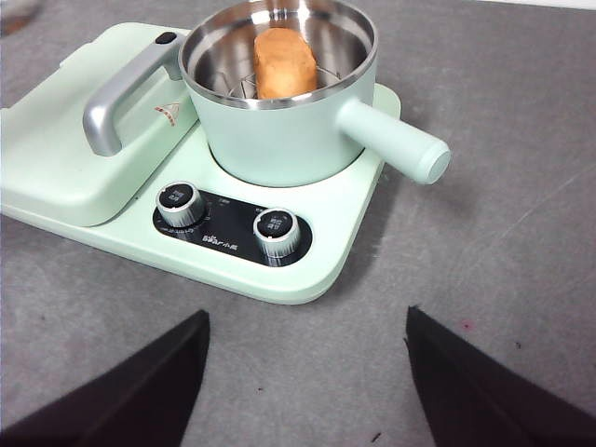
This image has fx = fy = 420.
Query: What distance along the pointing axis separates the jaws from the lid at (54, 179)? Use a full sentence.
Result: Ignoring sideways offset, the lid at (54, 179) is ahead of the fingertips along the gripper's pointing direction by 8.7 in.
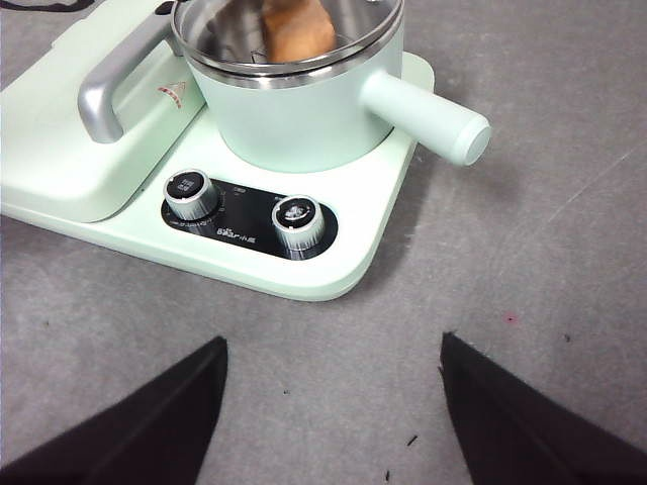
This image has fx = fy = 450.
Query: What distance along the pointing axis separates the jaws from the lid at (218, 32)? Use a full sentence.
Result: Ignoring sideways offset, the lid at (218, 32) is ahead of the fingertips along the gripper's pointing direction by 11.2 in.
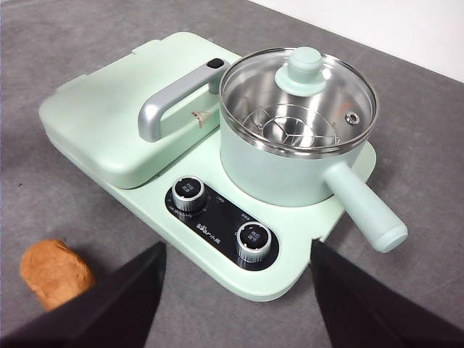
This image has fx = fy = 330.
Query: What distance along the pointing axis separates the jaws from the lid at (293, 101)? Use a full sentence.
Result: Ignoring sideways offset, the lid at (293, 101) is ahead of the fingertips along the gripper's pointing direction by 8.5 in.
